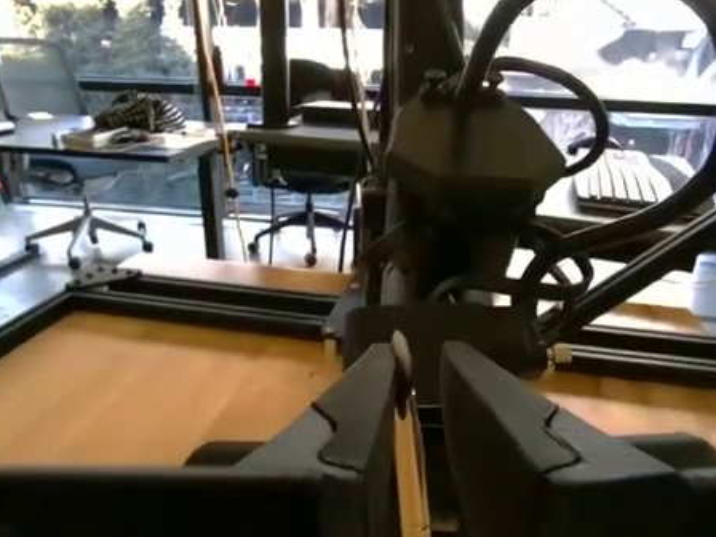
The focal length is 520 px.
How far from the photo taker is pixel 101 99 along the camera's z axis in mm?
3101

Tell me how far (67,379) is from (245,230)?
7.640 feet

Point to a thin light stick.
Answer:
[406, 449]

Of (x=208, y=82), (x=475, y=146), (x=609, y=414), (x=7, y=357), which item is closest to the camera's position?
(x=475, y=146)

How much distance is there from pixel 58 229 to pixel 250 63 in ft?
4.766

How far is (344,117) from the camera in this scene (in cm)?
92.1

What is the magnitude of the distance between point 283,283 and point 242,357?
147mm

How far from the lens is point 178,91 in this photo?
3078 millimetres

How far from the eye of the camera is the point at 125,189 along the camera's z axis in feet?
10.498

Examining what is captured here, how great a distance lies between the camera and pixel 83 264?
2.767 metres

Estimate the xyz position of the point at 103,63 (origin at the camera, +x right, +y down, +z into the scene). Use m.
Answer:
(-1.477, -1.190, 3.046)

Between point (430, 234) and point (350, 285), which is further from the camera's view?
point (350, 285)

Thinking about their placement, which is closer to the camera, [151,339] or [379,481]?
[379,481]

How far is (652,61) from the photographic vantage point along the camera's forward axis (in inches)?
97.06

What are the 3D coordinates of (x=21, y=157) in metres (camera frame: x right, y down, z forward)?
(-1.747, -0.576, 2.729)

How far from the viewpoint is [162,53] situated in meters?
3.003

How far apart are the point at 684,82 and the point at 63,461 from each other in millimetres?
2979

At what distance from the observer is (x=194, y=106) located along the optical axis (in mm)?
3102
